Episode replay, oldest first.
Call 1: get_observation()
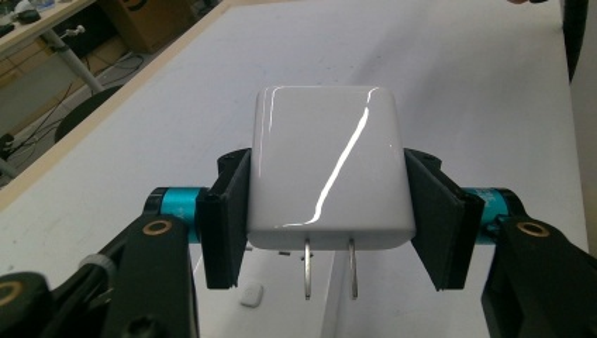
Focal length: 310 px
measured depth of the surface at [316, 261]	177 mm
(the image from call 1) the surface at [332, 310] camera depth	174 mm
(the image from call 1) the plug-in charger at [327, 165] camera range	82 mm
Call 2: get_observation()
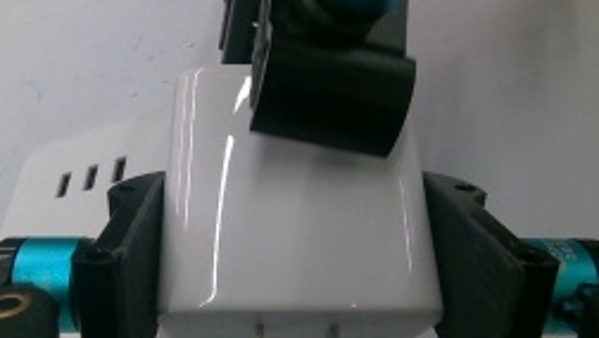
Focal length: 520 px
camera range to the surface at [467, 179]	186 mm
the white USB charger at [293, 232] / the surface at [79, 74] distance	286 mm
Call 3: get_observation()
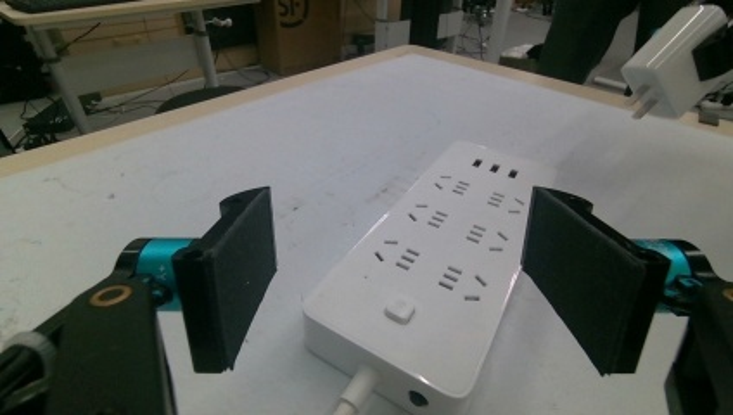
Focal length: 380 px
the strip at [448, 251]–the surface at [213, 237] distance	161 mm
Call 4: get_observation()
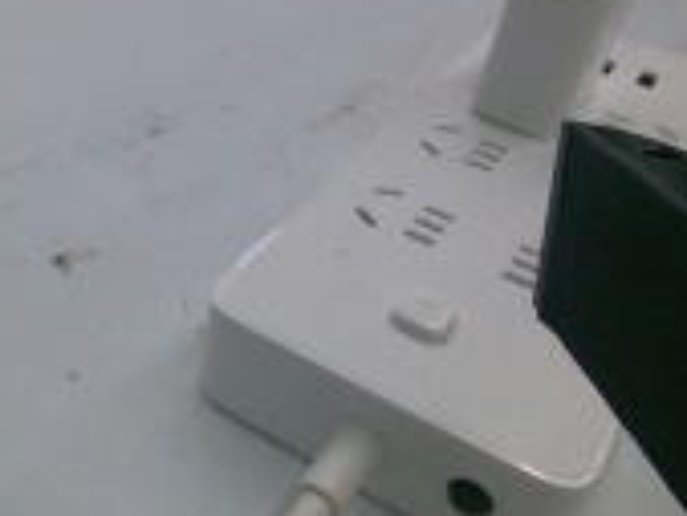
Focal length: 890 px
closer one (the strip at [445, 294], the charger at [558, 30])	the strip
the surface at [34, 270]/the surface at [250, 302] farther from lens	the surface at [34, 270]
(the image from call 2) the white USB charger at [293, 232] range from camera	80 mm
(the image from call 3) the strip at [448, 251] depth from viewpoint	216 mm
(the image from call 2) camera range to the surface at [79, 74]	320 mm
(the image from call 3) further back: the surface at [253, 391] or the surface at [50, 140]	the surface at [50, 140]
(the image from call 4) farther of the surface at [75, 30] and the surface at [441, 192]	the surface at [75, 30]
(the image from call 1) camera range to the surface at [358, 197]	78 mm
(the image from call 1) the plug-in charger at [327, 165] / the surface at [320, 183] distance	6 mm
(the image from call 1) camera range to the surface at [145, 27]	2245 mm
